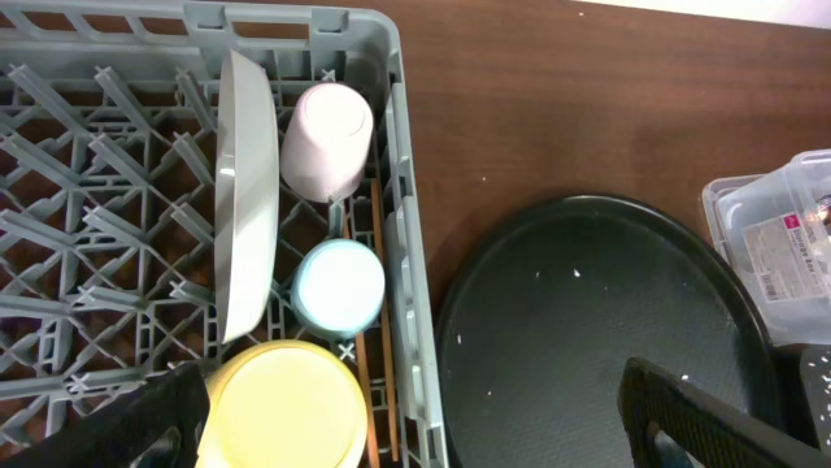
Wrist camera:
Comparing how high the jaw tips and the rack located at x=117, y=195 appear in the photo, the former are lower.
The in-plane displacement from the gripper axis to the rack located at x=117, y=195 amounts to 10.0 inches left and 2.2 inches down.
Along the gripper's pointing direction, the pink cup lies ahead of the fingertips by 9.2 inches.
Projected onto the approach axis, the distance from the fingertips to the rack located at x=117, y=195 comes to 10.4 inches.
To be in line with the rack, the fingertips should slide 10.0 inches left.
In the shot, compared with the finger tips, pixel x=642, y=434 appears lower.
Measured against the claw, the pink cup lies left.
